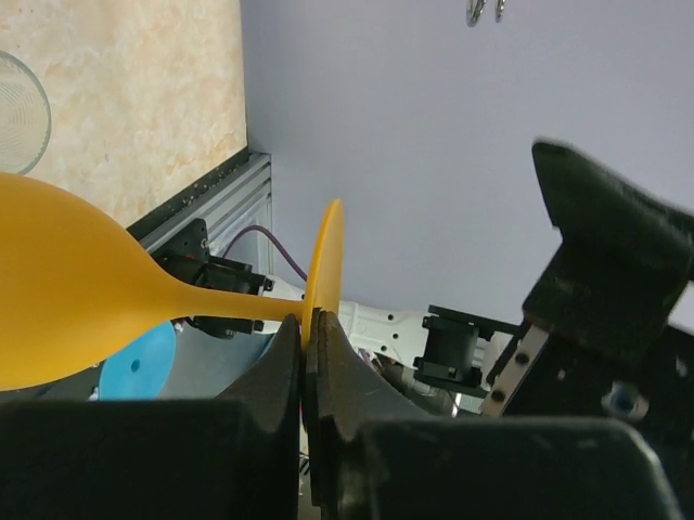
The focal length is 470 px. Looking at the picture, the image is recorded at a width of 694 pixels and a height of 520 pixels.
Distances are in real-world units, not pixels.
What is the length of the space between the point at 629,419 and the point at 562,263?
0.222 feet

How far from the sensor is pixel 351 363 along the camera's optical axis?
0.10 metres

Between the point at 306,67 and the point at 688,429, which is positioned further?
the point at 306,67

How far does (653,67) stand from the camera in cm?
57.4

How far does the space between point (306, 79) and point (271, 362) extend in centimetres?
68.6

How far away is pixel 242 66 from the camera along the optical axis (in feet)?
2.16

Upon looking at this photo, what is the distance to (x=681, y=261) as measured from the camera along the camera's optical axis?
0.17 meters

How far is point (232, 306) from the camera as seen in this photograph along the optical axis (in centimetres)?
14.9

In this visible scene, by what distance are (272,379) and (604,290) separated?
16.8 cm

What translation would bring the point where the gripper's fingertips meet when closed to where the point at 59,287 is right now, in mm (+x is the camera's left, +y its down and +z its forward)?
(76, -11, -14)

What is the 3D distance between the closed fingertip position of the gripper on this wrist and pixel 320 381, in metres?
0.06

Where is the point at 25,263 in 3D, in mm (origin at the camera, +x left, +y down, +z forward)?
(95, 1, 131)

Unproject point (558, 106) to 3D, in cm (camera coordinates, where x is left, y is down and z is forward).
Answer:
(-27.4, -19.9, 62.7)

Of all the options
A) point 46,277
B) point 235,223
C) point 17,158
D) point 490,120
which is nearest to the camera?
point 46,277

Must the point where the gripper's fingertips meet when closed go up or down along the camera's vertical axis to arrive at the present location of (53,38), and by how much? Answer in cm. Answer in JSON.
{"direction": "up", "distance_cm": 20.2}

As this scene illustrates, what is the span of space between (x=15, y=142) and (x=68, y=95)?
181mm

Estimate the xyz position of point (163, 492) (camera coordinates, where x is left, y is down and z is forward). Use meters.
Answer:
(0.012, 0.015, 0.030)

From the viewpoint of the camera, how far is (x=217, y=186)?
678 mm

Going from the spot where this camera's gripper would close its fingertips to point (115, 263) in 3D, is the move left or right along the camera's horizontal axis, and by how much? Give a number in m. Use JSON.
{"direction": "left", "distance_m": 0.064}

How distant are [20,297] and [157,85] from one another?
0.43m

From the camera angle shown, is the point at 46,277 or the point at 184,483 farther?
the point at 46,277

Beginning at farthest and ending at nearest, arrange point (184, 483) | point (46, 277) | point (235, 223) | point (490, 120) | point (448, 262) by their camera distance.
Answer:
point (448, 262)
point (235, 223)
point (490, 120)
point (46, 277)
point (184, 483)

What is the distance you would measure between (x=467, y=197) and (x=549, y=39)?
0.768 feet

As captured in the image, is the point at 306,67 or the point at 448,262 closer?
the point at 306,67

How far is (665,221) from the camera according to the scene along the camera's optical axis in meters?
0.17

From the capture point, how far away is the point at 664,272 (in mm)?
189

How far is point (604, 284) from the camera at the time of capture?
0.20 metres
